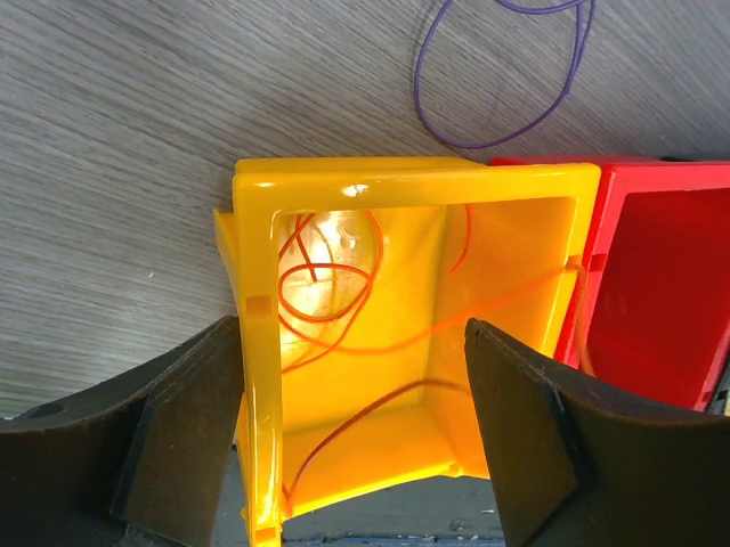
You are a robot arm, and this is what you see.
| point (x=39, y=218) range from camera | 16.0 centimeters |
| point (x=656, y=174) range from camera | 15.5 centimeters |
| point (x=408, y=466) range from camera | 22.6 centimeters |
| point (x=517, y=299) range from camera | 18.4 centimeters |
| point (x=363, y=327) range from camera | 22.8 centimeters |
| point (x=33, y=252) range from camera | 16.3 centimeters |
